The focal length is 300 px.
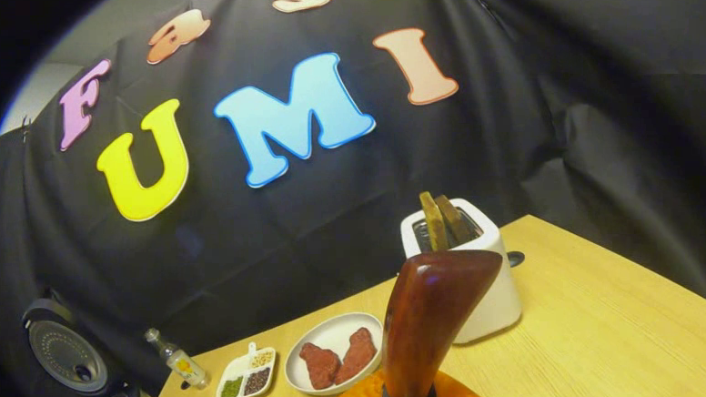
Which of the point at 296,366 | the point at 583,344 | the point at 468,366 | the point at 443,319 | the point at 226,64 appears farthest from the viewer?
the point at 226,64

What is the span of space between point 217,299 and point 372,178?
58.9 centimetres

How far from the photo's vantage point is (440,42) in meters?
0.757

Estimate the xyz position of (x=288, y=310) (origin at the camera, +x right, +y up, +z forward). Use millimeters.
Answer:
(-197, -350, 771)

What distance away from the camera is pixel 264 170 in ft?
2.435

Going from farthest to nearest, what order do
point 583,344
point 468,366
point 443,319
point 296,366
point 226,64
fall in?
point 226,64 > point 296,366 > point 468,366 > point 583,344 > point 443,319

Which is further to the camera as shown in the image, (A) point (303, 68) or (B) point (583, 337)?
(A) point (303, 68)

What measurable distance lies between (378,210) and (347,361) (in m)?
0.456

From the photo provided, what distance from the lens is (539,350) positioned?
26.2 cm

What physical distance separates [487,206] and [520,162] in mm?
182

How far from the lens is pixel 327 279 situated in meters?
0.777

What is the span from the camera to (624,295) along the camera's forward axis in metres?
0.254

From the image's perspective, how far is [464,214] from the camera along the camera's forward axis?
0.404 metres

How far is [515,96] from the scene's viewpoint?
2.340ft

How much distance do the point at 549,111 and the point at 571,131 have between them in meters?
0.108

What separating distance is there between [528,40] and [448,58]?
0.260 metres

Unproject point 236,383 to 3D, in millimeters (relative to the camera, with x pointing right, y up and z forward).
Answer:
(-274, -411, 460)

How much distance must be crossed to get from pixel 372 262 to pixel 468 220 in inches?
17.59

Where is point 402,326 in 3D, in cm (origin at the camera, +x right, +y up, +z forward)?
(1.4, -4.4, 7.9)

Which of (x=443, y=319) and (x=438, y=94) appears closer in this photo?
(x=443, y=319)

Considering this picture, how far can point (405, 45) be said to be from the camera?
75.2 cm

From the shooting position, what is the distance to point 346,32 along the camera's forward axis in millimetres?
741

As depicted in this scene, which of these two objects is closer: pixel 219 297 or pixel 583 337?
pixel 583 337
